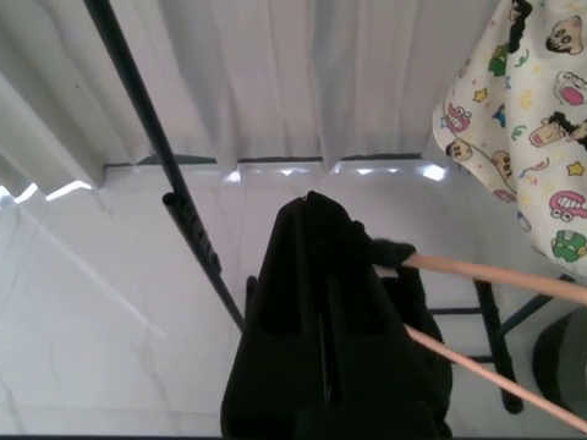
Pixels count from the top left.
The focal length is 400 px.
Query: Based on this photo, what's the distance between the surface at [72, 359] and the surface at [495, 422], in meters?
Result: approximately 1.238 m
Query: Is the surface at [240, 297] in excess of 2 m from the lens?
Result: no
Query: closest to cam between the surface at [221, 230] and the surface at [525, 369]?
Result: the surface at [525, 369]
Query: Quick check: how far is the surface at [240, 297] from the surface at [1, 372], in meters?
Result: approximately 0.783 m
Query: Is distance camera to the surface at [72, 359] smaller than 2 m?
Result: yes
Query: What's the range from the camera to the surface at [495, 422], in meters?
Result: approximately 1.061 m
